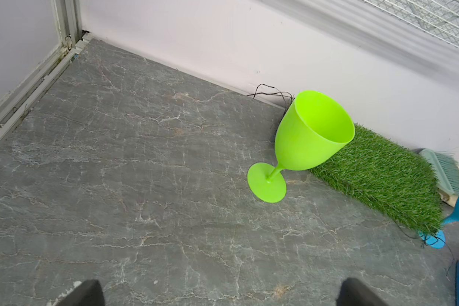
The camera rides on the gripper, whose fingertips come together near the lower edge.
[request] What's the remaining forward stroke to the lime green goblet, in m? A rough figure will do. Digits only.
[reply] 0.21
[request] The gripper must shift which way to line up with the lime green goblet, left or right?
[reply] right
